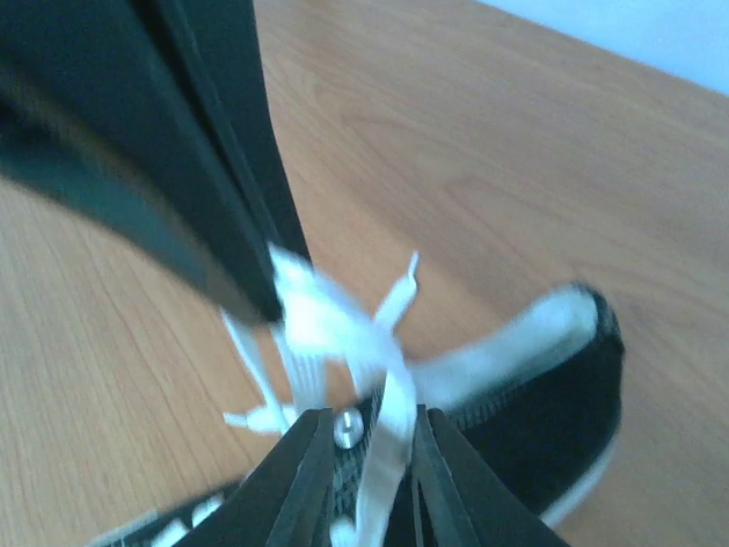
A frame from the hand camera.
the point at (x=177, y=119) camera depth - 6.2 centimetres
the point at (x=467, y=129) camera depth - 32.1 centimetres
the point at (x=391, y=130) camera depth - 32.9 centimetres
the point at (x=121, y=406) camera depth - 21.7 centimetres
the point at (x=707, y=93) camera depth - 32.0 centimetres
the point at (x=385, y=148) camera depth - 31.7 centimetres
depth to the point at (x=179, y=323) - 24.3 centimetres
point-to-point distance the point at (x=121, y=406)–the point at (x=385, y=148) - 22.4 centimetres
